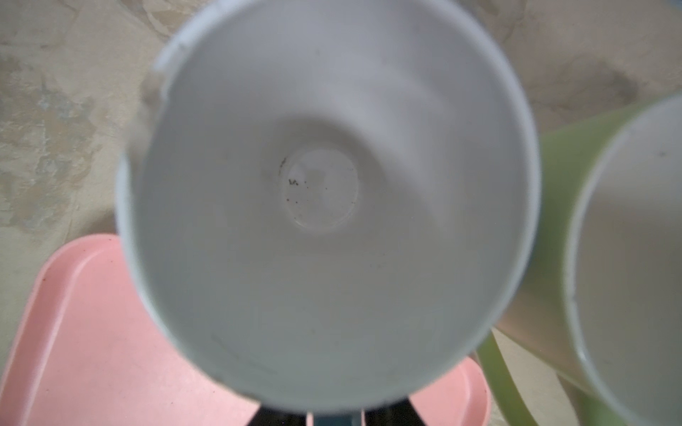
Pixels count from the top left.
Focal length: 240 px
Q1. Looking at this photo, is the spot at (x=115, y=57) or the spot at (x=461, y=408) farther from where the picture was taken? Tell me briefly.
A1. My answer is the spot at (x=461, y=408).

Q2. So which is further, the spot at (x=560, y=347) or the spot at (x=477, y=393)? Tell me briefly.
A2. It's the spot at (x=477, y=393).

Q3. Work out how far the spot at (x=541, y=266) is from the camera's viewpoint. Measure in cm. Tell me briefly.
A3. It's about 6.0cm away.

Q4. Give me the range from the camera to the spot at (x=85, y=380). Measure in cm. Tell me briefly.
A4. Around 13.8cm.

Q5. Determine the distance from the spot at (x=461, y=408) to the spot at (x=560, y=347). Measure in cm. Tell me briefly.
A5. Roughly 14.1cm in a straight line.

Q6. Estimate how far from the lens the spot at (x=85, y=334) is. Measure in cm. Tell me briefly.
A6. 13.7cm.

